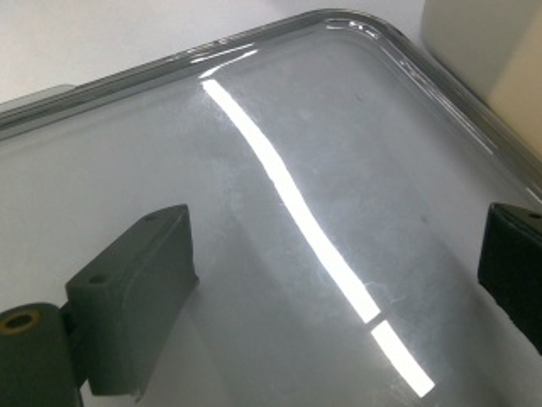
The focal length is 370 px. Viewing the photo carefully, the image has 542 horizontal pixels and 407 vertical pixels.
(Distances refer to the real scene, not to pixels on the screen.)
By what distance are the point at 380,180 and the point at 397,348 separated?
53 millimetres

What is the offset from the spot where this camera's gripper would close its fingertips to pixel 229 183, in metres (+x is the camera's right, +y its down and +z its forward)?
(-0.032, -0.013, 0.011)

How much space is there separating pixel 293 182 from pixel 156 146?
49 mm

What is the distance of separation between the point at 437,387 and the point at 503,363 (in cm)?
2.0

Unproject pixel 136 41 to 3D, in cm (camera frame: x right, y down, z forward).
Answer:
(-5.6, -6.8, 15.9)

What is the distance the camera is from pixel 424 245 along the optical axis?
10.8 cm

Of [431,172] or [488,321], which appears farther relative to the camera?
[431,172]

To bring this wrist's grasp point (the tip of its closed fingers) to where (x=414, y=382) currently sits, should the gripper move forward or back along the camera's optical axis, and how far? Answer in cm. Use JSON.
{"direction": "back", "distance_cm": 2.1}

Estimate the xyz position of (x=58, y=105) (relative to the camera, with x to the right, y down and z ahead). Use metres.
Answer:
(-0.077, -0.035, 0.140)

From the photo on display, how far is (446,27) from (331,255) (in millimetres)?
98

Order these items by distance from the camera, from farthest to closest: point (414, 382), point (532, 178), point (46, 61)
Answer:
point (46, 61) > point (532, 178) > point (414, 382)

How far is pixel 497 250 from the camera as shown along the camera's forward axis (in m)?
0.079

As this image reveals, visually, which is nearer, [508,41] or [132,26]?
[508,41]

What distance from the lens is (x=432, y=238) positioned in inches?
4.29

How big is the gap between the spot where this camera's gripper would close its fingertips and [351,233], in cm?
0.6

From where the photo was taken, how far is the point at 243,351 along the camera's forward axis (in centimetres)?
9.7

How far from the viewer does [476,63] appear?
0.413 feet

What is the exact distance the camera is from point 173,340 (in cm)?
9.9

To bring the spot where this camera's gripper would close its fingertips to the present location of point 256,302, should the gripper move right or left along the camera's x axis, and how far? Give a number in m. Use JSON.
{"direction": "left", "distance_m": 0.023}

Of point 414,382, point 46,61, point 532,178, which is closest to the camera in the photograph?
point 414,382

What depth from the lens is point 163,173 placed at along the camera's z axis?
125 mm

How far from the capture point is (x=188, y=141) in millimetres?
131

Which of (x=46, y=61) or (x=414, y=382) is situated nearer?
(x=414, y=382)

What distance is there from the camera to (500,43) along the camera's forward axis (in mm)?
113

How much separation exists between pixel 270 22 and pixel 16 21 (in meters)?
0.110

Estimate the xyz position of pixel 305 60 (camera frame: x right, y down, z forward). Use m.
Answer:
(0.014, -0.058, 0.149)

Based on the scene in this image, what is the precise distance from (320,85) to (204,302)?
9.1 cm
